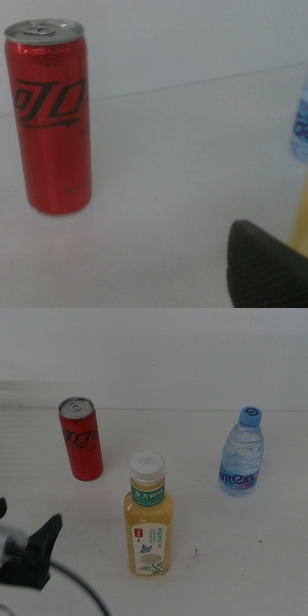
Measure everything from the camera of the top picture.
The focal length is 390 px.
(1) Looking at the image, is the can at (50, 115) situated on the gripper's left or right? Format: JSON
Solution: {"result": "left"}
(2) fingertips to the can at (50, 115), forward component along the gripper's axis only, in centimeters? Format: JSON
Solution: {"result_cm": 15.6}
